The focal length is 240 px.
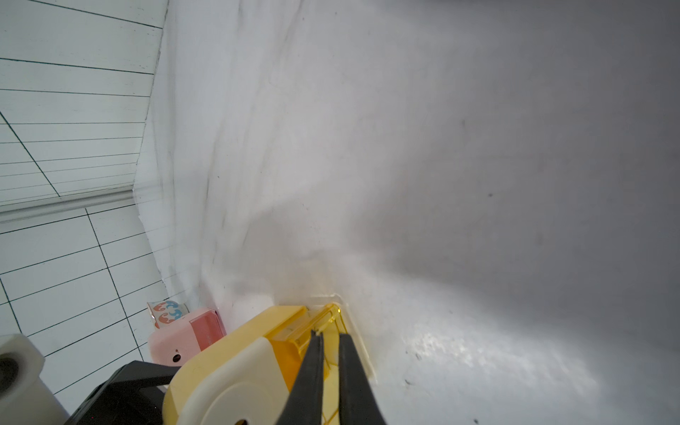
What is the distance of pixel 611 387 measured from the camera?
0.211ft

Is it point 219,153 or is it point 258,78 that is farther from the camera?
point 219,153

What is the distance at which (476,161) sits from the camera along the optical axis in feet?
0.238

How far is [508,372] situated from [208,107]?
23.2 cm

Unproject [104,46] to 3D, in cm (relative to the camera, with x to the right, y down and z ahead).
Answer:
(-23.7, -16.2, 24.8)

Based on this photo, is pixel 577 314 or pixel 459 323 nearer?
pixel 577 314

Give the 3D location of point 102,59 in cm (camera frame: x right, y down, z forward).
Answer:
(-25.3, -15.8, 26.2)

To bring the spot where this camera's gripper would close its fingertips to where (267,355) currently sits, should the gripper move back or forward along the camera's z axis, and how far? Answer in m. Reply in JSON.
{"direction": "forward", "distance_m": 0.024}

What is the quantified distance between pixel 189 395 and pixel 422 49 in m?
0.158

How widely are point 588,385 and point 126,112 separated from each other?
0.523 metres

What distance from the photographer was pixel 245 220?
19.4cm

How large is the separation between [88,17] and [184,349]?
333 mm

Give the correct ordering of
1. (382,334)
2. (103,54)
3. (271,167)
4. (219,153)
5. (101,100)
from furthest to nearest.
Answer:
(101,100) → (103,54) → (219,153) → (271,167) → (382,334)

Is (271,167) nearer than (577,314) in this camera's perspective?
No

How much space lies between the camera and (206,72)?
18.0cm

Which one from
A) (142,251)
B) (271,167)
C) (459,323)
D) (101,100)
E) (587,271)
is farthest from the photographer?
(142,251)

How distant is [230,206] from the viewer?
208 mm

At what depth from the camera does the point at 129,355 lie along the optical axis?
634 millimetres

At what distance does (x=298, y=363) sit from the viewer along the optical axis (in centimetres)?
12.5

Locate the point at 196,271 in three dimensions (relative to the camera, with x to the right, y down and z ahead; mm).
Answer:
(-202, 82, 357)

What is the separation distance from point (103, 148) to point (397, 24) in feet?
1.906

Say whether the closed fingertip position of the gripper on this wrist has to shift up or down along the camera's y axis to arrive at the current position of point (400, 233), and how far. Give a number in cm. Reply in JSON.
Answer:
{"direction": "up", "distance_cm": 4.3}

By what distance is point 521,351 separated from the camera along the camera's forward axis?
0.077 metres

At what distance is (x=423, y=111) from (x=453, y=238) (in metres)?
0.042

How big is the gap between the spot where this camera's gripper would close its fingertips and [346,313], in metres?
0.040

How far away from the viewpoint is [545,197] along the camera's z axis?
0.210 ft

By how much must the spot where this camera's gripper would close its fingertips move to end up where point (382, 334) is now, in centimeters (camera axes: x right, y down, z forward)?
(2.5, 0.6, 2.4)
